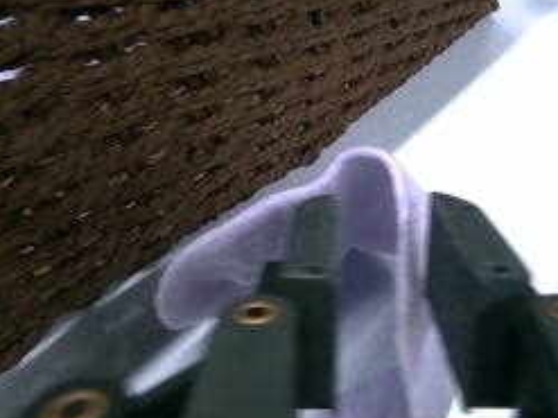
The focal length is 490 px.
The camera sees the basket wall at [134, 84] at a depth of 122mm.
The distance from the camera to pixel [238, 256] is 131mm.
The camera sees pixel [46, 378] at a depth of 151mm.
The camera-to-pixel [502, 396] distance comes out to 76mm.
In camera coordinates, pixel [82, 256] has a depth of 144mm.
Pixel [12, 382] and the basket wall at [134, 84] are 94mm apart.
